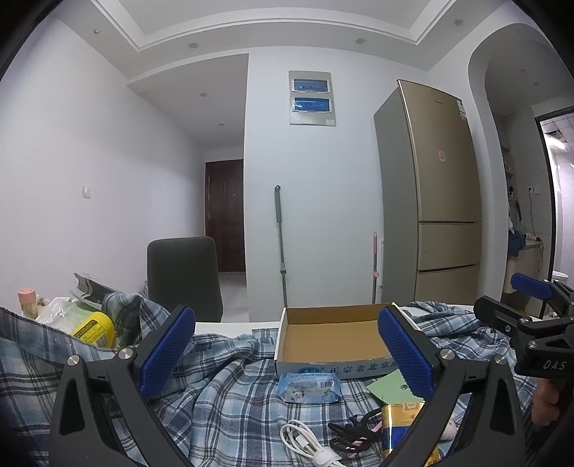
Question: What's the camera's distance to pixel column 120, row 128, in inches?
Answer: 57.9in

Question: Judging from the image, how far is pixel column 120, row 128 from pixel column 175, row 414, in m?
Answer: 2.387m

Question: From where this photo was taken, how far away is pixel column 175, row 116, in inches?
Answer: 97.0in

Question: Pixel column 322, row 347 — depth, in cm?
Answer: 36.8cm

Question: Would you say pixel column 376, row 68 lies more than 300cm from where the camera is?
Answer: No

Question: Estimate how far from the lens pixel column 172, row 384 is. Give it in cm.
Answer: 22.3cm

